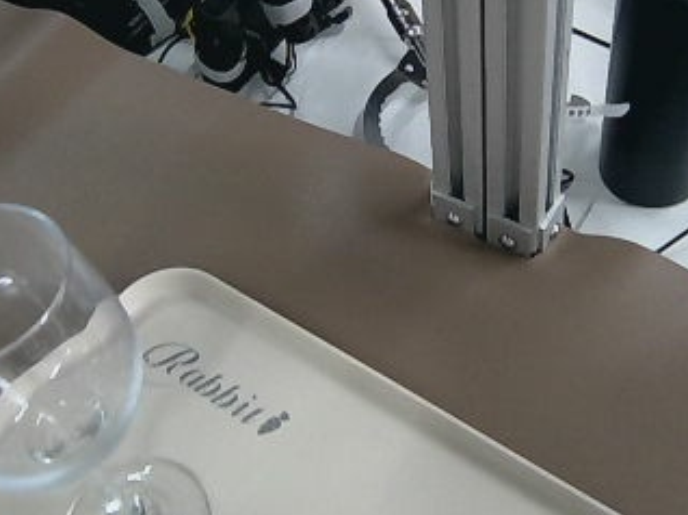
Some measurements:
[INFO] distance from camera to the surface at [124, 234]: 22.9 inches
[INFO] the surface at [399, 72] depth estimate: 30.2 inches
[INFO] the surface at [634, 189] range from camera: 26.3 inches
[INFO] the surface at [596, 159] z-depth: 27.9 inches
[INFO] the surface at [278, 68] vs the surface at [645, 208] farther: the surface at [278, 68]
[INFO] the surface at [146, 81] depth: 25.8 inches
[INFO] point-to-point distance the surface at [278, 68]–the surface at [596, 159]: 10.0 inches
